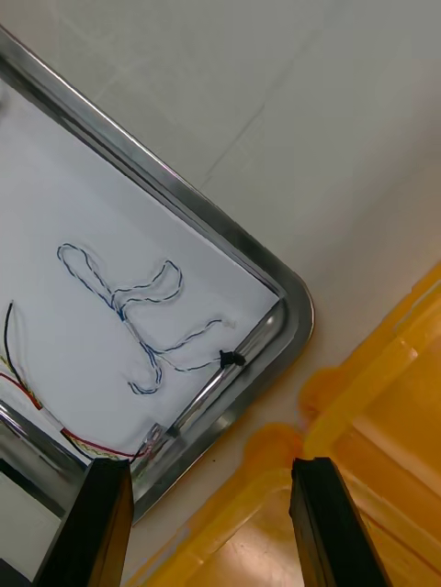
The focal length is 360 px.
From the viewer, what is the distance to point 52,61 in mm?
251

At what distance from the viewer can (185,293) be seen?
10.51 inches

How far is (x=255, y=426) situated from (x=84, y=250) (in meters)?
0.188

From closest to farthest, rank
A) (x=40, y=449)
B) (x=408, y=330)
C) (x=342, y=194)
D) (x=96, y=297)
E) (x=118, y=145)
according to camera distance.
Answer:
1. (x=408, y=330)
2. (x=118, y=145)
3. (x=342, y=194)
4. (x=96, y=297)
5. (x=40, y=449)

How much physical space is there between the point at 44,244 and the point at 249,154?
0.164m

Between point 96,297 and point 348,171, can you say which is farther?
point 96,297

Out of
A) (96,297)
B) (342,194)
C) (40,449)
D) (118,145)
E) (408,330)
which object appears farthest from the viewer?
(40,449)

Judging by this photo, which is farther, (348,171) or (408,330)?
(348,171)

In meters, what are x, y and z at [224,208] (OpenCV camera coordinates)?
(0.008, -0.060, 0.256)

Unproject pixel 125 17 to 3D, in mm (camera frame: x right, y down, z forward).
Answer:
(-59, -186, 241)

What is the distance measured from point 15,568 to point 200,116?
424 mm

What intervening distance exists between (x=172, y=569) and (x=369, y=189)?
284 mm

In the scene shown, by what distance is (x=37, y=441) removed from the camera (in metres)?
0.297

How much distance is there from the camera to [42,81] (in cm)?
22.3

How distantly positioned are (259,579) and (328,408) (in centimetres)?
20.5

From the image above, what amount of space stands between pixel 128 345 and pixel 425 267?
223 millimetres

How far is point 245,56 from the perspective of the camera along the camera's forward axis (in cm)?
23.8

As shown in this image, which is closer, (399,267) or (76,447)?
(399,267)

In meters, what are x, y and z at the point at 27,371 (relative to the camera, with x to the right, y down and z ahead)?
(-0.150, 0.063, 0.291)

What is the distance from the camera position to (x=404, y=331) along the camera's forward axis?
192 millimetres

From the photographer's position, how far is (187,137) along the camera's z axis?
0.250m

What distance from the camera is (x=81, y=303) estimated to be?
27.6 centimetres

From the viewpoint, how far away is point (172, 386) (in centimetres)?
28.1
